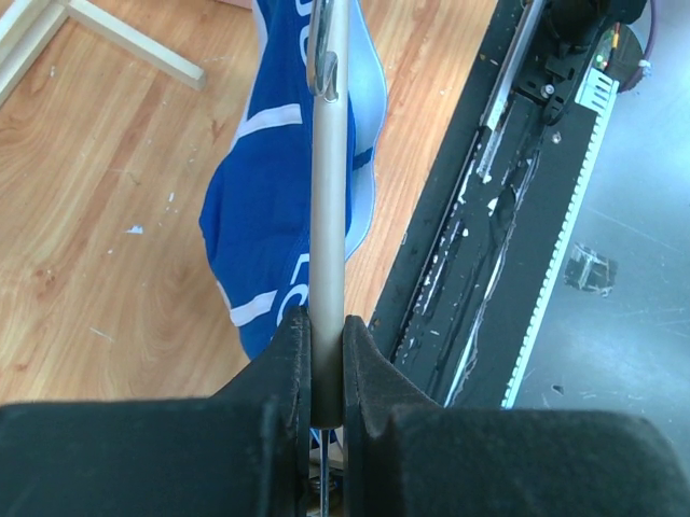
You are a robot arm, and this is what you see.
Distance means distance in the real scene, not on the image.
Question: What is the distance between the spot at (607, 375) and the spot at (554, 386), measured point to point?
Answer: Just about 6.2cm.

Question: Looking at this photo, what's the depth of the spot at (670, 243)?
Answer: Depth: 51.6cm.

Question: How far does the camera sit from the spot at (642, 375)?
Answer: 48.8cm.

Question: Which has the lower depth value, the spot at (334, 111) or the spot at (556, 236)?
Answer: The spot at (334, 111) is in front.

